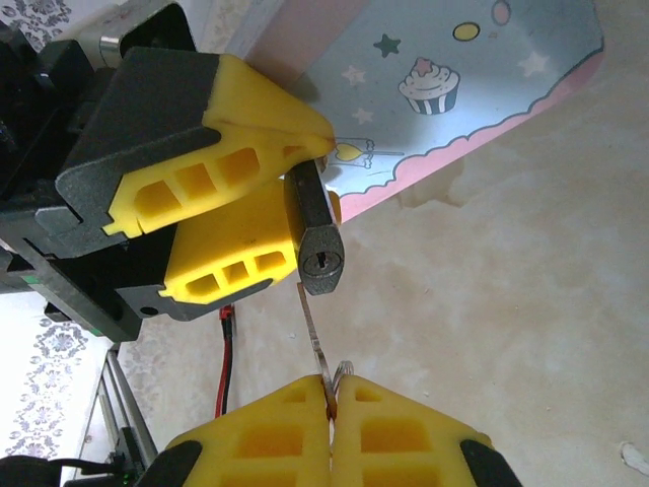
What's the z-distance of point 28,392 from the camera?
61 centimeters

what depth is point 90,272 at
12 centimeters

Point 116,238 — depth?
10 centimeters

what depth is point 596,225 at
13 centimeters

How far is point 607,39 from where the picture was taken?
14 centimeters

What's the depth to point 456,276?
17 centimeters

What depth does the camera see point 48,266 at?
11 centimeters

